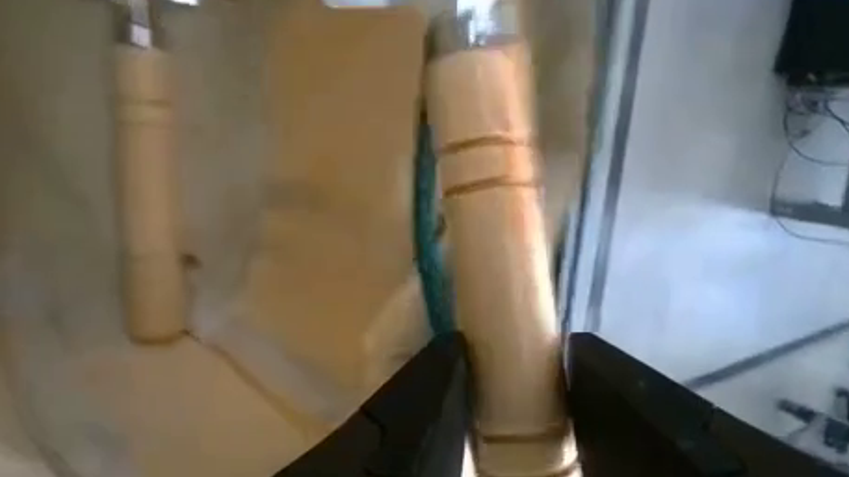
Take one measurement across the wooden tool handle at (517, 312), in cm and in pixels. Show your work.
True size: about 1.6 cm
Opposite edges: (458, 320), (556, 308)
Size in the image = sqrt((556 - 458)^2 + (320 - 308)^2) = 99 px
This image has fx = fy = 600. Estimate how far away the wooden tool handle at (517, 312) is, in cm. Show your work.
Distance from the camera = focal length * true size / size in the image = 600 * 1.6 / 99 = 9.7 cm
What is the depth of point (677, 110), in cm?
218.0
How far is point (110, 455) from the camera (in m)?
0.20
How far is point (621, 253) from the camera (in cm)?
215.0
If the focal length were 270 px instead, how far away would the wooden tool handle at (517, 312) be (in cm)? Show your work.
Distance from the camera = focal length * true size / size in the image = 270 * 1.6 / 99 = 4.4 cm
